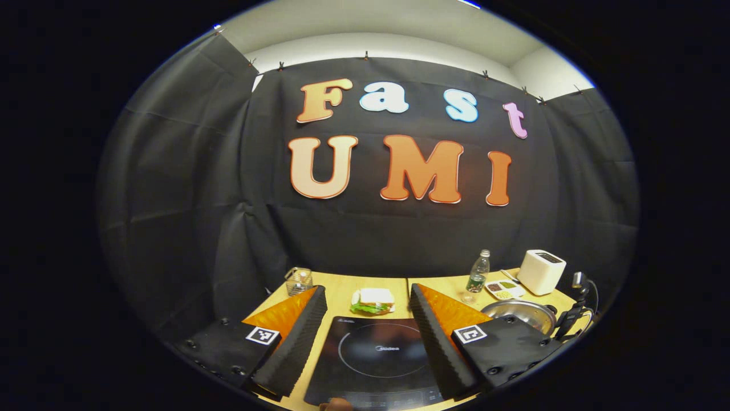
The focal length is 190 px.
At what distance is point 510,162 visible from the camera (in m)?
0.641

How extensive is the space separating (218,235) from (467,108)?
4.185 feet

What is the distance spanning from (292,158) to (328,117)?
0.279 meters

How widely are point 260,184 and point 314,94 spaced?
0.578 metres

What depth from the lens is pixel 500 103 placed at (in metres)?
0.619

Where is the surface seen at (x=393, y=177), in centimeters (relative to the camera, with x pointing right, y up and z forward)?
(12.0, 13.6, 73.0)

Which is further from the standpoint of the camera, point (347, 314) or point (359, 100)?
point (359, 100)

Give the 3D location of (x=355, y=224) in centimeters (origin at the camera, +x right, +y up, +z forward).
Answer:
(-3.7, -8.1, 77.0)

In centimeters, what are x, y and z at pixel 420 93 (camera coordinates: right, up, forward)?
(26.8, 61.2, 68.3)

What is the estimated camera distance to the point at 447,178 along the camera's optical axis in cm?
69.5

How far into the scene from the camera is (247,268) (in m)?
0.672

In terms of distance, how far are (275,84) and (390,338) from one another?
1.344 m

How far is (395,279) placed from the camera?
0.728 metres

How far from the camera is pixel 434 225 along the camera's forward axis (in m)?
0.720

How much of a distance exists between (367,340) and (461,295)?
419 mm

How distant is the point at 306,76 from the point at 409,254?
116.6cm

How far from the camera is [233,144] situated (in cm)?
64.4

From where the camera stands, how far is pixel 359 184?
75.2 centimetres

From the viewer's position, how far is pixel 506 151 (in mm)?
645

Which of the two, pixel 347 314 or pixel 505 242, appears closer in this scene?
pixel 347 314

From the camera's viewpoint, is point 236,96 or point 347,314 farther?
point 236,96
